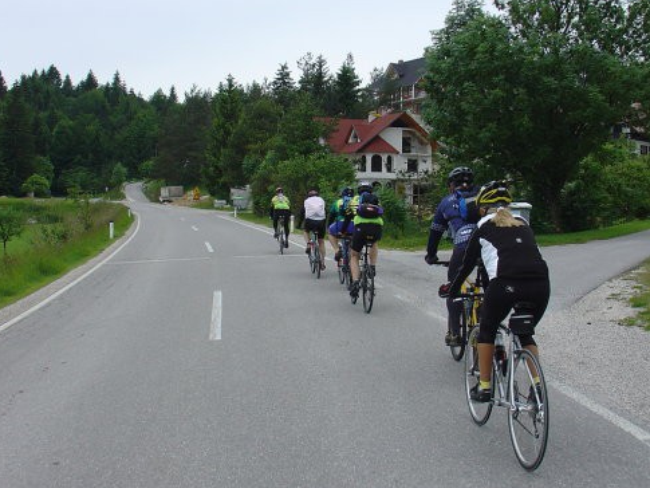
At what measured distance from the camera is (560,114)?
24005 millimetres

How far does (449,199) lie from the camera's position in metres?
6.70

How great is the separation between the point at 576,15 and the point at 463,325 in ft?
74.4

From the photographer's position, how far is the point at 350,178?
112ft

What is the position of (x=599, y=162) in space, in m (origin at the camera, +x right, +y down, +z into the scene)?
(11.92, -3.52, 27.72)

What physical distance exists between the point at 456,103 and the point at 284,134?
2358 cm

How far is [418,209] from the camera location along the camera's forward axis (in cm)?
2933

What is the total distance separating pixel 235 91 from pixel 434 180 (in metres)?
51.3

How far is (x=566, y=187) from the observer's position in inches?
1136

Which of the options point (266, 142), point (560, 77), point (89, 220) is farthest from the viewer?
point (266, 142)

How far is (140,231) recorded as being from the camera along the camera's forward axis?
110ft

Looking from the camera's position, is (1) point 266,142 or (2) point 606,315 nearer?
(2) point 606,315

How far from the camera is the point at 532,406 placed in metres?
3.98

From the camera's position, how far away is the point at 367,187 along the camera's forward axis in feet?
32.7

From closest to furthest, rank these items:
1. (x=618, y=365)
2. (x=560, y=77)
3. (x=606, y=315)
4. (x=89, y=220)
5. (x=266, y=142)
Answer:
(x=618, y=365) → (x=606, y=315) → (x=560, y=77) → (x=89, y=220) → (x=266, y=142)

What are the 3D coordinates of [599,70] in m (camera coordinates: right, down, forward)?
(9.85, -6.23, 22.94)

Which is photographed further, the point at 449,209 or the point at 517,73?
the point at 517,73

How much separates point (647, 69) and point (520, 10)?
514cm

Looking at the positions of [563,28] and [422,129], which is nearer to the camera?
[563,28]

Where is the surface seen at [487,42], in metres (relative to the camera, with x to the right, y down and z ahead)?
(5.77, -7.19, 22.72)

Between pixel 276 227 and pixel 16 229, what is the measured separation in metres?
20.6

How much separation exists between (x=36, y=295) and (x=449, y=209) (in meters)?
9.25

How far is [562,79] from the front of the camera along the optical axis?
22.9 m
